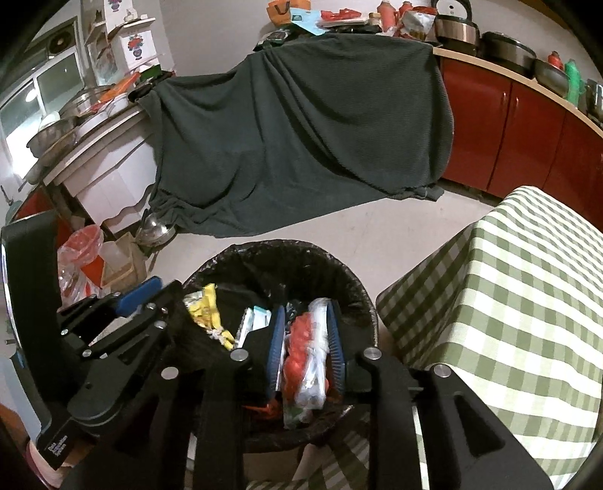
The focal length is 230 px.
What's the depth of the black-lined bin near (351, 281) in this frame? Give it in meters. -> roughly 0.225 metres
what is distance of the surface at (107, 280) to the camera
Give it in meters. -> roughly 0.834 metres
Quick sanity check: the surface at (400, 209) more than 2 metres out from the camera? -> no
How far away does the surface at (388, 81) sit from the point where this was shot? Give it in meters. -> roughly 0.803 metres
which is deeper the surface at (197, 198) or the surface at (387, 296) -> the surface at (197, 198)
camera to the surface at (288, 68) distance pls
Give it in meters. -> roughly 0.954 metres
